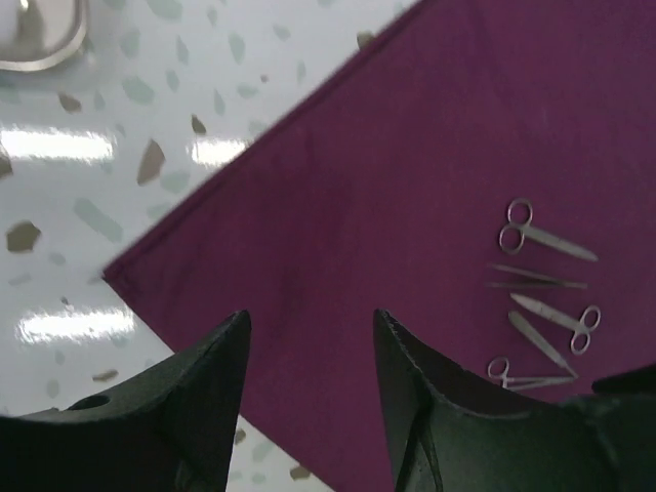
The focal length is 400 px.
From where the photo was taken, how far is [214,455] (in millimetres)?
98

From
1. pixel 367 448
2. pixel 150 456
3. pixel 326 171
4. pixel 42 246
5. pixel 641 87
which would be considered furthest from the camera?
pixel 641 87

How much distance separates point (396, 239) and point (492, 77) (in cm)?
15.0

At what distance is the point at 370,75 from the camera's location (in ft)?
0.900

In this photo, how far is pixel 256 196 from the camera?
0.853 ft

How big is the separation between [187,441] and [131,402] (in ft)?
0.050

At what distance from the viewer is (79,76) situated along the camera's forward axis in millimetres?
217

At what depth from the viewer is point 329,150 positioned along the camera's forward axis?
0.273 m

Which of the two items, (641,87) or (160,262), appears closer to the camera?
(160,262)

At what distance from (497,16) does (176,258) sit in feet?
0.970

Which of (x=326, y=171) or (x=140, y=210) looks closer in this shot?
(x=140, y=210)

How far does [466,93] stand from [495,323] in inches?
7.94

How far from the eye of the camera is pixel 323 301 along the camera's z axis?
29.2 cm

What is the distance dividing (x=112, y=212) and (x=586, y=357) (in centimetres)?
46.6

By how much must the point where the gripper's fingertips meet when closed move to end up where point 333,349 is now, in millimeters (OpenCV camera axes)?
(7, 51, 155)

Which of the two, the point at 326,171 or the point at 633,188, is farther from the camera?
the point at 633,188

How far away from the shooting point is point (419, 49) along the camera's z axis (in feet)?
0.933

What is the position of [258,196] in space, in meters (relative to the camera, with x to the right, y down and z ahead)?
(-0.049, -0.035, 0.260)

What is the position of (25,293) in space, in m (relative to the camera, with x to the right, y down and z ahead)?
(-0.176, 0.025, 0.225)

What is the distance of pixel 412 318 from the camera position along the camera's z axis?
0.327 meters

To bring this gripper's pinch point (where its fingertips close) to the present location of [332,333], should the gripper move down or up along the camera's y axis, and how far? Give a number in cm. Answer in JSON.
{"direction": "down", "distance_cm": 3.9}

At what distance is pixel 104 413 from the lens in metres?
0.062

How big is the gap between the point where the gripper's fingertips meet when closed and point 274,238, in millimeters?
129

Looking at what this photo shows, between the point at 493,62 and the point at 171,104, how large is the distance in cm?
24.2

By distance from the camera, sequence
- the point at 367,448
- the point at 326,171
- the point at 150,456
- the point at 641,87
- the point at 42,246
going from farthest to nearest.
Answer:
the point at 641,87 > the point at 367,448 > the point at 326,171 > the point at 42,246 > the point at 150,456

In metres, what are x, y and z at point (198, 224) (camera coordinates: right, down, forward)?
(-0.085, -0.015, 0.249)

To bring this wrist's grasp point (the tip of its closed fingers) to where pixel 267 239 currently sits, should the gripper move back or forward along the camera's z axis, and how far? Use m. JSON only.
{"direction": "forward", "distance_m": 0.119}
